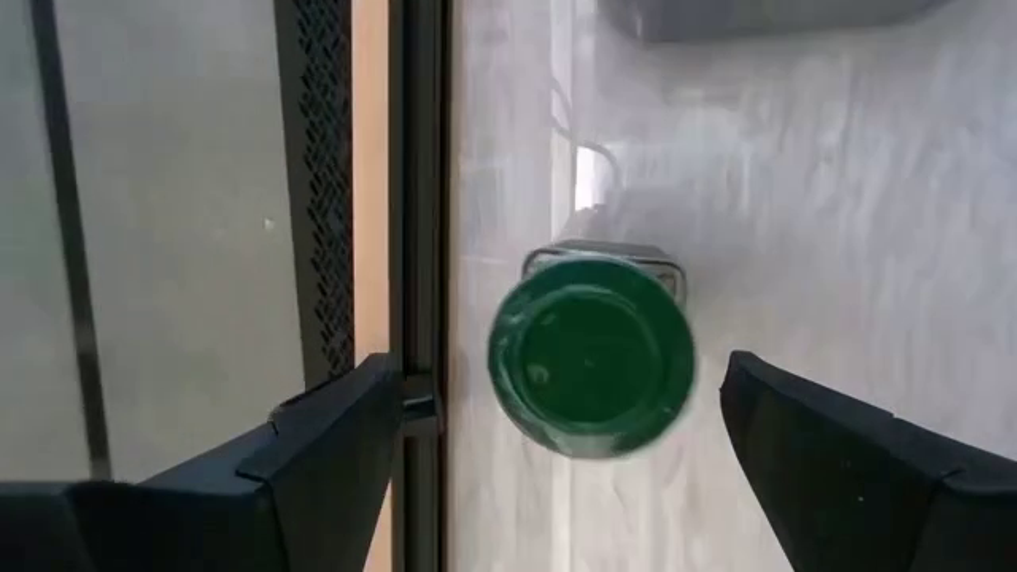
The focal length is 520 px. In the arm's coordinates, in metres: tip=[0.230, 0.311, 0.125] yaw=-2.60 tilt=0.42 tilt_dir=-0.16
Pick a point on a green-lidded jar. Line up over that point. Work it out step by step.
Green-lidded jar: at (591, 358)
Where the gripper would land: (569, 373)
Error right in the image ≈ 0.006 m
Error up in the image ≈ 0.004 m
Image right, in the arm's axes = (cos(yaw), sin(yaw)) = (cos(-2.60), sin(-2.60)) = (-0.857, -0.516)
Image up, in the arm's axes = (-sin(yaw), cos(yaw)) = (0.516, -0.857)
Move = error right × image right + error up × image up = 0.006 × (-0.857, -0.516) + 0.004 × (0.516, -0.857) = (-0.003, -0.007) m
Target = tip + move = (0.230, 0.311) + (-0.003, -0.007) = (0.227, 0.304) m
Distance to move = √((-0.003)² + (-0.007)²) = 0.008 m
Lined up to begin with (within 0.02 m)? 0.008 < 0.02, so yes
